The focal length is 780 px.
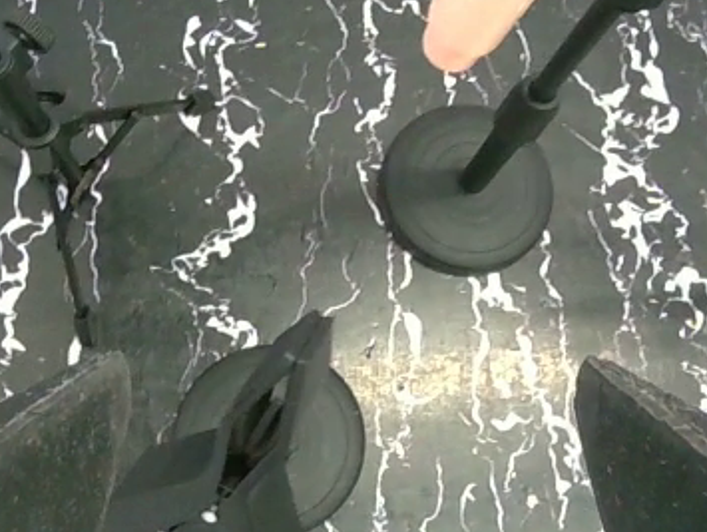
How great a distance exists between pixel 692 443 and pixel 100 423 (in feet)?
0.300

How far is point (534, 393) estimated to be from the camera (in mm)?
473

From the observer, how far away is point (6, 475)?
9.7 cm

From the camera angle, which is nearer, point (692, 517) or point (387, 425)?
point (692, 517)

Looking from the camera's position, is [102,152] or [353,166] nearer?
[102,152]

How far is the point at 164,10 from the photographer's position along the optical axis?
19.88 inches

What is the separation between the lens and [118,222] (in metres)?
0.473

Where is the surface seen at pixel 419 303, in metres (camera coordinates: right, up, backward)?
(0.040, -0.023, -0.478)

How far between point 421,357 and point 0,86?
0.271 metres

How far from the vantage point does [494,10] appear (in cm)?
27.1

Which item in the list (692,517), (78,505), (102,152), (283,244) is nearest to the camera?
(692,517)

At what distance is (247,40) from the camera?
1.659 ft

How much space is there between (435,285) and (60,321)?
0.224 metres

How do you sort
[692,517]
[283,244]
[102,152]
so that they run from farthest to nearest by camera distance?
1. [283,244]
2. [102,152]
3. [692,517]

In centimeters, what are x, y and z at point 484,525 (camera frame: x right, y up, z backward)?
(7.7, -15.2, -45.3)

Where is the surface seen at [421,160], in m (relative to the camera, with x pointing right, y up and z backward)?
(0.042, 0.065, -0.485)

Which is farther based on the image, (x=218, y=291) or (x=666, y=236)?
(x=666, y=236)

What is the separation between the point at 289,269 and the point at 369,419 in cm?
10.2

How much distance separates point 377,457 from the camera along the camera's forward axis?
456 millimetres

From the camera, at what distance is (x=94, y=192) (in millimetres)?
476

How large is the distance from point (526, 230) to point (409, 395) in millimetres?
124

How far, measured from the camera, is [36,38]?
325 millimetres

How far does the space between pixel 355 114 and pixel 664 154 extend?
0.207 meters
